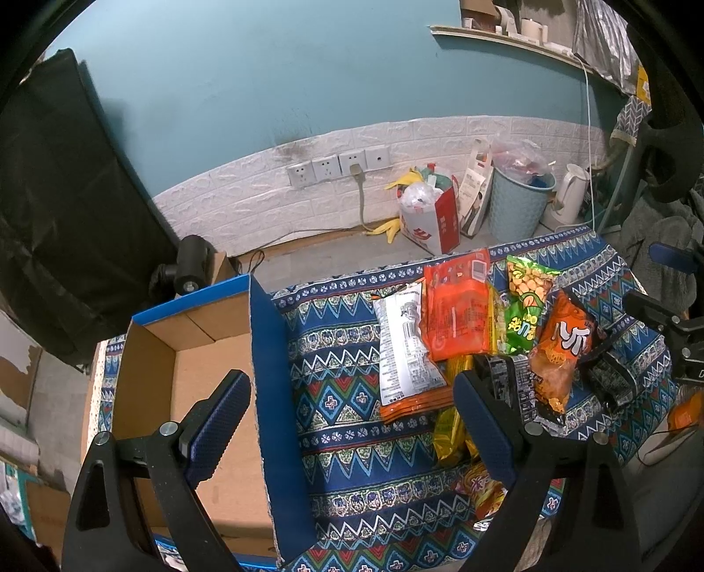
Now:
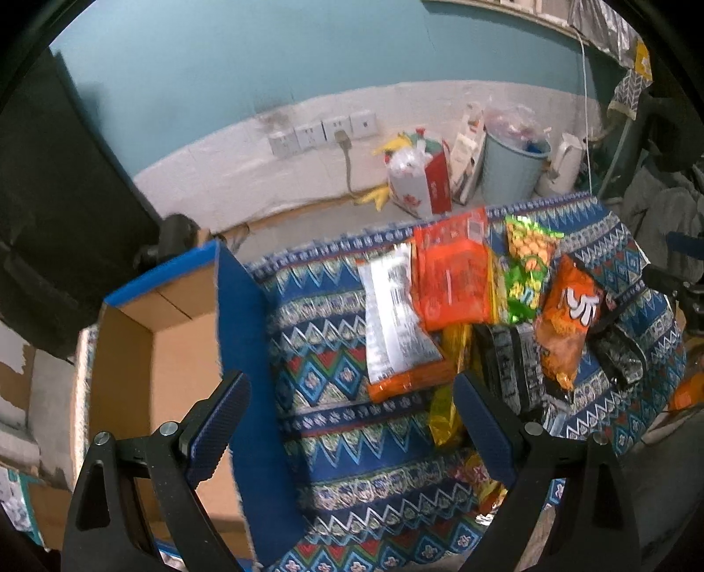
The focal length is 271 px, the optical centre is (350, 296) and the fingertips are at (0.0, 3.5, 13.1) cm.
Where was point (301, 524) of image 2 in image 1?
[314, 530]
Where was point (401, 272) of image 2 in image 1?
[412, 308]
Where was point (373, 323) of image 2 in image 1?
[386, 353]
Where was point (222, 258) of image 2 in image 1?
[253, 289]
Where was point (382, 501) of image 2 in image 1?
[389, 510]
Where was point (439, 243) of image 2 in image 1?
[446, 282]
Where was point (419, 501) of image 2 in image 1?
[422, 511]
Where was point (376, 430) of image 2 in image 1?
[386, 446]
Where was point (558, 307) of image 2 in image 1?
[552, 339]
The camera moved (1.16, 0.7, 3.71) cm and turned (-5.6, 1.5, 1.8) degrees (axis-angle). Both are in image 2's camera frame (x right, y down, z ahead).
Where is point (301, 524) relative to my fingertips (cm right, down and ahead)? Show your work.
In image 1: (314, 530)
Lens distortion: too large to triangulate
Depth ≈ 19.1 cm
Right of the camera ≈ -4.8 cm
Down from the camera ≈ 22.3 cm
From the fingertips = (right, down, depth) - fingertips = (-4.8, 22.3, 19.1) - (0.0, 3.5, 13.1) = (-4.8, 18.8, 6.0) cm
Would the fingertips close on that exact spot? no
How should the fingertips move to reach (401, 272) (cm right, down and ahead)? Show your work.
In image 1: (412, 308)
Lens distortion: small
With the camera's turn undone = (412, 308) rotated by (5.6, -1.5, -1.8) degrees = (405, 280)
Parallax in y = 280 - 272 = 8 px, too small to triangulate
Depth ≈ 27.4 cm
Right of the camera = (x - centre x) * depth / focal length = (401 - 350) * 27.4 / 271 = 5.2 cm
Down from the camera = (y - centre y) * depth / focal length = (272 - 296) * 27.4 / 271 = -2.4 cm
From the fingertips = (right, down, depth) - fingertips = (5.2, -2.4, 27.4) - (0.0, 3.5, 13.1) = (5.2, -5.9, 14.3) cm
Would the fingertips close on that exact spot? no
